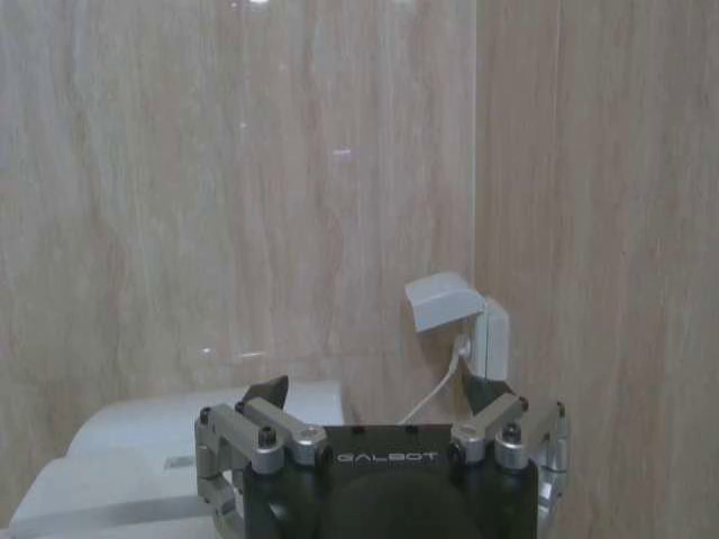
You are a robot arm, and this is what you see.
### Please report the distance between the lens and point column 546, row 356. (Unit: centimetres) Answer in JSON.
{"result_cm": 48.2}

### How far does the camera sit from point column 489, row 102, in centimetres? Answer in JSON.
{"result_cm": 62.1}

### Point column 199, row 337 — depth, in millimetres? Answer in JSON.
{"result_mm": 696}

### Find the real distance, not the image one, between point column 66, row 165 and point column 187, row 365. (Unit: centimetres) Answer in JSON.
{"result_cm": 33.7}

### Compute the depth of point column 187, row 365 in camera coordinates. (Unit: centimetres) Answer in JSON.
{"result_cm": 70.2}

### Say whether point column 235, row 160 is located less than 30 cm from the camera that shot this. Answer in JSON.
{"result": false}

